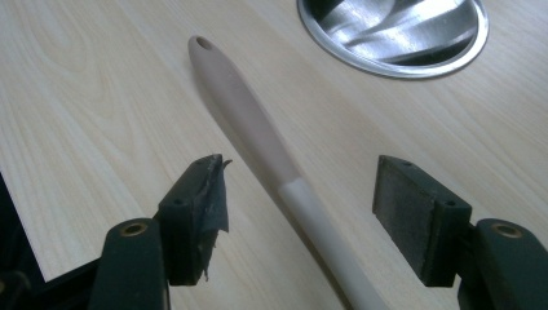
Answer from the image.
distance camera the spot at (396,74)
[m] 0.191
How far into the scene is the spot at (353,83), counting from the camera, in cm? 19.0
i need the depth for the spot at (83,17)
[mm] 207
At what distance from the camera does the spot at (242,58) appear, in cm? 19.5
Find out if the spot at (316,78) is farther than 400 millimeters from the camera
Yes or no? no
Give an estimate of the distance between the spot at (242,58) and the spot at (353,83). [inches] 3.1
